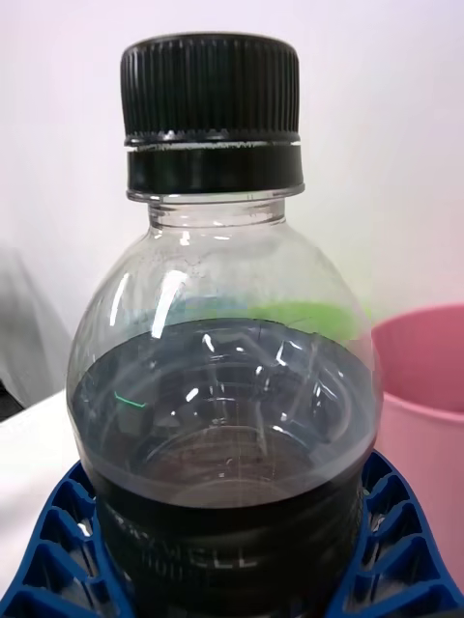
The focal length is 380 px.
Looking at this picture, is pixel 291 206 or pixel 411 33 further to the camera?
pixel 291 206

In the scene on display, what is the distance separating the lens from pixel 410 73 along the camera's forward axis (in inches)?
11.78

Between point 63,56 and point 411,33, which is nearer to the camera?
point 411,33

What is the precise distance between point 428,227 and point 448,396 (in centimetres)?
15.2

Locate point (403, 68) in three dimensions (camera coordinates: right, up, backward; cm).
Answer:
(14.1, 19.6, -30.1)

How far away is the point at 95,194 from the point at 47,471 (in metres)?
0.508

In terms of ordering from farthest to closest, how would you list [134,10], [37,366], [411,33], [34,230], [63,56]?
[37,366], [34,230], [63,56], [134,10], [411,33]

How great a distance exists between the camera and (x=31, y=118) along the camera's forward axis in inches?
30.86

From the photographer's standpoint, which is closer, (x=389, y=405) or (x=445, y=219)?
(x=389, y=405)

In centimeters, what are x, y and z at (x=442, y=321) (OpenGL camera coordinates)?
(18.5, -0.8, -32.6)

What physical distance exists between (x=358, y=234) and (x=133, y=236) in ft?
1.419

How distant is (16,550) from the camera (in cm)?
48.9

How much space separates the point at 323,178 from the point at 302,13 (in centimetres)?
14.5

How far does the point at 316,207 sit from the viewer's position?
40.3 centimetres

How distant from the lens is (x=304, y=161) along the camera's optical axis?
0.393 meters

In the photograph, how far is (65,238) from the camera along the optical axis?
902 mm

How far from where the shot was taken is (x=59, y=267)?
99.7 centimetres

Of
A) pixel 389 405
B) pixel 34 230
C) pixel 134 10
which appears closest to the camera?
pixel 389 405

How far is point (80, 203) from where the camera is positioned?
781 millimetres

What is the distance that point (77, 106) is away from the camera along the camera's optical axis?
0.652 m

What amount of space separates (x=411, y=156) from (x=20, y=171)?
0.923 m

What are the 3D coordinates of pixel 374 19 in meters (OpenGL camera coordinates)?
(0.118, 0.236, -0.302)

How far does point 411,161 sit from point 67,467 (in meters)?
0.656
